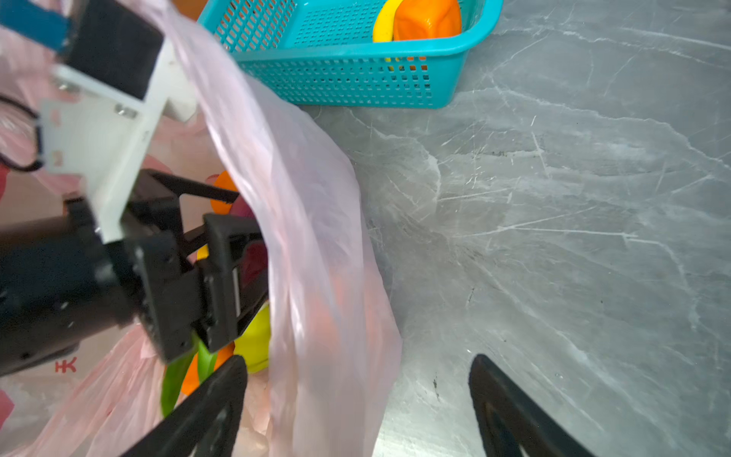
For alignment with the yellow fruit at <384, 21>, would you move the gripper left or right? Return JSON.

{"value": "right"}

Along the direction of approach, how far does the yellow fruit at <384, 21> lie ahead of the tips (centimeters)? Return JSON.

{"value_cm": 33.2}

